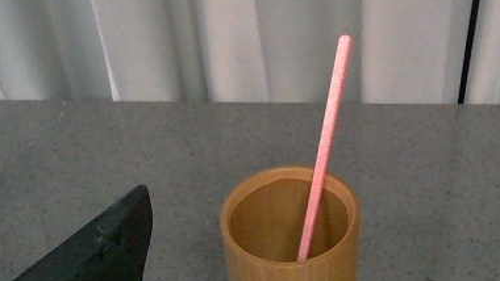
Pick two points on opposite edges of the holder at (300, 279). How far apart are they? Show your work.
Real size ≈ 7.3 cm
Endpoints: (229, 279), (355, 279)
Size in pixels = 355 - 229 = 126 px
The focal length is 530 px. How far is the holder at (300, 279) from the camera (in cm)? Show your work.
Distance from the camera = focal length · real size / size in pixels = 530 · 7.3 / 126 = 30.7 cm
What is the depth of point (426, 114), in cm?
62.4
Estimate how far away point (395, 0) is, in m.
0.581
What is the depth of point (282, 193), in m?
0.339
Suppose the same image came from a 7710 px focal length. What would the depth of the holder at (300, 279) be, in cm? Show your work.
Distance from the camera = focal length · real size / size in pixels = 7710 · 7.3 / 126 = 446.7 cm
